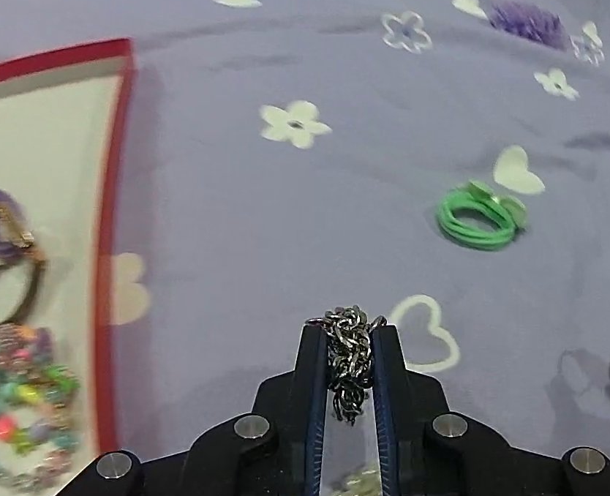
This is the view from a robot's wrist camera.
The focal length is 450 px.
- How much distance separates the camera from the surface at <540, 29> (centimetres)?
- 35.0 centimetres.
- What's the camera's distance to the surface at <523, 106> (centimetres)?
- 30.8 centimetres.
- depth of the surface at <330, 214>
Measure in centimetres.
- 23.4 centimetres.
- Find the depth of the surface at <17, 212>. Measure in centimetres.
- 21.9 centimetres.
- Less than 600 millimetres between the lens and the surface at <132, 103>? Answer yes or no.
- Yes.
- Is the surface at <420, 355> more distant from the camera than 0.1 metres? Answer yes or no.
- Yes.
